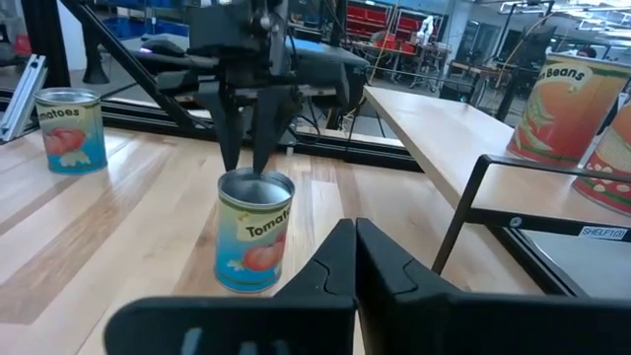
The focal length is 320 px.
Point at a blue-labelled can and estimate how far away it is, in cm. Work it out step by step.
Pixel: (69, 105)
Edge pixels: (66, 88), (76, 174)
Size in the image = √((76 - 66)² + (174 - 88)²) = 87 px
Real size ≈ 11.3 cm
Depth = focal length · real size / size in the image = 320 · 11.3 / 87 = 41.6 cm
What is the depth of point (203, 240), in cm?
35.6
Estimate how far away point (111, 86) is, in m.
3.49
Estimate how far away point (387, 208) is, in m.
0.49
